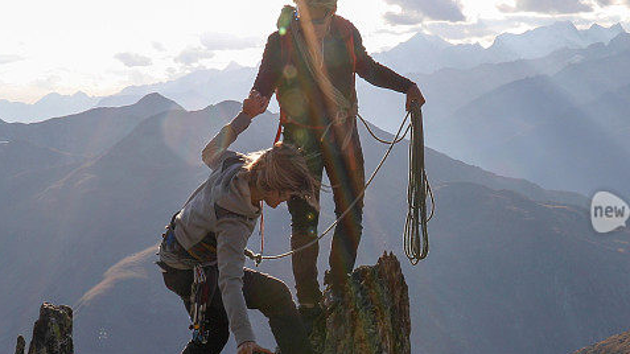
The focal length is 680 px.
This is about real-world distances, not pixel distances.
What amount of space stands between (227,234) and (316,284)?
257 cm

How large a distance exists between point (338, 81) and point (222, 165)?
2615mm

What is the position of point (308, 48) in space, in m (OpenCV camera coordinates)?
(-0.08, -1.76, 9.43)

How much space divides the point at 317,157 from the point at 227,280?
9.06 ft

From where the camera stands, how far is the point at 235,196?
285 inches

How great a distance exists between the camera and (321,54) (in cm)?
947

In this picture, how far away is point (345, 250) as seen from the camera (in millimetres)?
9887

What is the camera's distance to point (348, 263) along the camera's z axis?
9.85m

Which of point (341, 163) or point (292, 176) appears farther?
point (341, 163)

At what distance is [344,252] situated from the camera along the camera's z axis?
32.4 feet

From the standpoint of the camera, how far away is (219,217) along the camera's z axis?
24.1 ft

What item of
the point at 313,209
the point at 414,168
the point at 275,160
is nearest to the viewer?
the point at 275,160

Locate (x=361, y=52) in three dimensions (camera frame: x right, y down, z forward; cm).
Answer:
(68, -182, 1000)

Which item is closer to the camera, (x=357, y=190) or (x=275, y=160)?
(x=275, y=160)

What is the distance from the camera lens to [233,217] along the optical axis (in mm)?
7283

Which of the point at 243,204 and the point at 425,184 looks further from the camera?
the point at 425,184

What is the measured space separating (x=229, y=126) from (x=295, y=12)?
198cm

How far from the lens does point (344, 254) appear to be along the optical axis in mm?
9854

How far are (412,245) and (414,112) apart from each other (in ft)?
6.73

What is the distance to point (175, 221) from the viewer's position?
26.7 feet

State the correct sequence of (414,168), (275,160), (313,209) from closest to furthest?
(275,160)
(313,209)
(414,168)

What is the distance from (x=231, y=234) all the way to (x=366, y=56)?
4.02m

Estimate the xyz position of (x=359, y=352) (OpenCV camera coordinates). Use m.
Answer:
(0.59, 2.31, 8.87)
